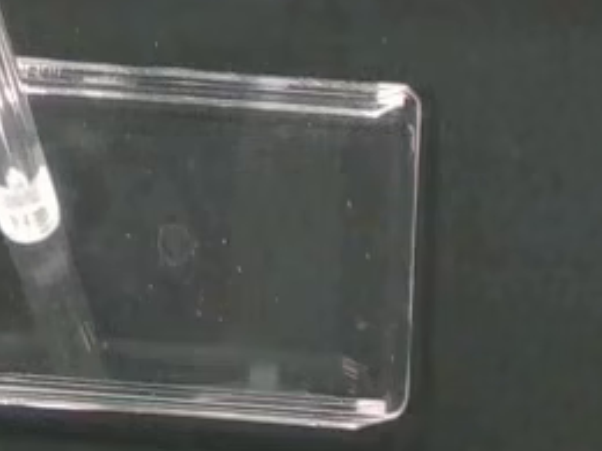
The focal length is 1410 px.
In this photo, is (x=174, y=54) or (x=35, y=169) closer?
(x=35, y=169)

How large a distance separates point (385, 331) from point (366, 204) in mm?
37

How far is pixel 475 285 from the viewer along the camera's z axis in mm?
365

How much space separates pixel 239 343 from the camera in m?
0.354

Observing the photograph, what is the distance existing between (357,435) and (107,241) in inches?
3.26

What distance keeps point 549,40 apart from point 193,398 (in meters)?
0.146

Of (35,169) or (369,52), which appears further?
(369,52)

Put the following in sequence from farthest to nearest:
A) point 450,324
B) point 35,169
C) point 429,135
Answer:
point 429,135, point 450,324, point 35,169

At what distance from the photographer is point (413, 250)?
0.368 metres

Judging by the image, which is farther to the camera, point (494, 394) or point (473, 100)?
point (473, 100)

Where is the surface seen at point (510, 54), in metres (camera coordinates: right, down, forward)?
(0.059, -0.048, 0.399)

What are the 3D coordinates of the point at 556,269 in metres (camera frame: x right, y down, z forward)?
(0.067, 0.011, 0.367)

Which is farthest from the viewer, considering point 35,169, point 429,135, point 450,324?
point 429,135

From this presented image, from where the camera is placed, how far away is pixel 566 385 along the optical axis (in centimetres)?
35.2

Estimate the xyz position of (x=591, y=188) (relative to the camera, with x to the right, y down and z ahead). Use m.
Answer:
(0.078, -0.010, 0.379)

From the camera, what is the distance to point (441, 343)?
0.357 meters

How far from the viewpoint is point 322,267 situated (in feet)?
1.197

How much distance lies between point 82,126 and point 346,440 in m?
0.113

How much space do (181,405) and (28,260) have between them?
56 millimetres

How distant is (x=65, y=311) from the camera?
0.357 meters

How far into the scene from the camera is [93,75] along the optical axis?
1.280ft

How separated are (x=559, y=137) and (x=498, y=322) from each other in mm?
59

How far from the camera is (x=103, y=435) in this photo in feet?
1.124
